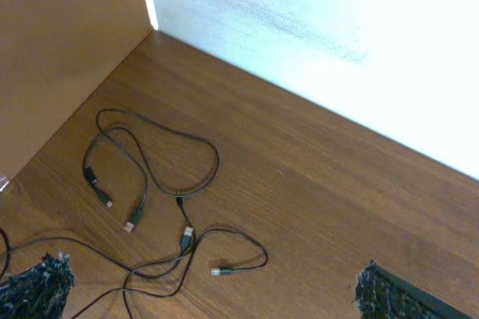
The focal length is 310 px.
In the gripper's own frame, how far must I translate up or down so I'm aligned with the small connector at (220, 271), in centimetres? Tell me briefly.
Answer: The gripper should go 26.1 cm down.
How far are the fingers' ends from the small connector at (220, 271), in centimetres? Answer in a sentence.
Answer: The gap between the jaw tips and the small connector at (220, 271) is about 37.6 cm.
